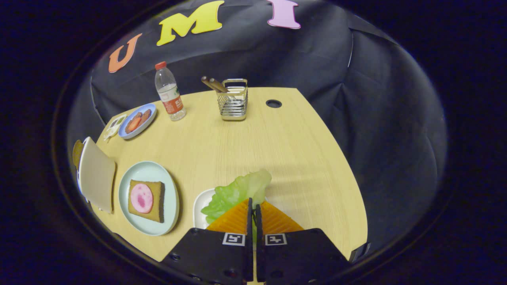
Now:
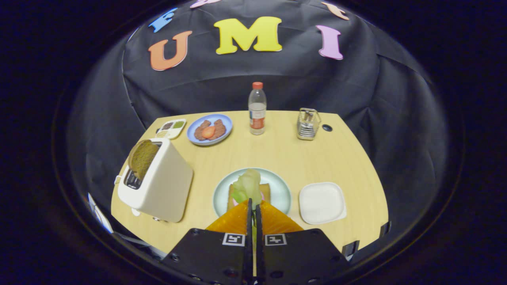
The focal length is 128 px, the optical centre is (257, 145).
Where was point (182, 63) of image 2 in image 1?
[129, 61]
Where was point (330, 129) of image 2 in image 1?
[279, 105]
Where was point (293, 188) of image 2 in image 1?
[187, 193]
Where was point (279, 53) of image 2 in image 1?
[219, 30]
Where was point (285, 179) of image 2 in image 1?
[180, 179]
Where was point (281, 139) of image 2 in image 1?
[198, 123]
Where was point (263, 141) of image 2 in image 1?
[180, 128]
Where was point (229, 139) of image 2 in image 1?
[150, 129]
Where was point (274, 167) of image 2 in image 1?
[174, 161]
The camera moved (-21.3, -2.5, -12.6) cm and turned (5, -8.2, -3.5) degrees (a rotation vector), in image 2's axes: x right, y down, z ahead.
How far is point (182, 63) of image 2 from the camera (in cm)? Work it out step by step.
In image 1: (129, 61)
Lens distortion: too large to triangulate
Depth by eye ≈ 48.7 cm
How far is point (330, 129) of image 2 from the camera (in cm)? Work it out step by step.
In image 1: (279, 105)
Lens distortion: too large to triangulate
Depth by eye ≈ 54.0 cm
